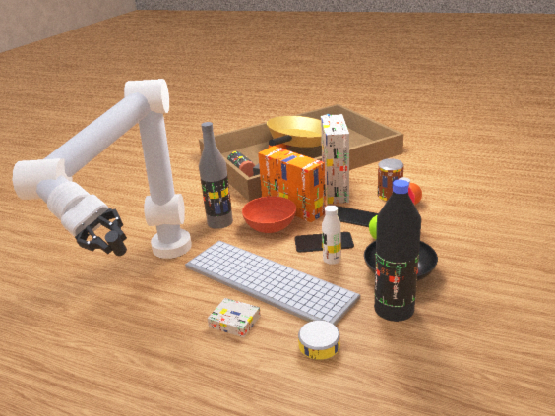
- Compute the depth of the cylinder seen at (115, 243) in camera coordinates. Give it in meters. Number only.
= 1.00
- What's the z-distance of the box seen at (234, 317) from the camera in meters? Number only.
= 1.18
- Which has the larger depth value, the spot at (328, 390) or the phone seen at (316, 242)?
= phone seen at (316, 242)
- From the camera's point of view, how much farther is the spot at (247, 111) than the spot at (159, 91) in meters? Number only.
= 1.13
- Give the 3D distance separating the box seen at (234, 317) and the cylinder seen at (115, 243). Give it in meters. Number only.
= 0.32
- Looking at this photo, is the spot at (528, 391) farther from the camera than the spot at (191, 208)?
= no
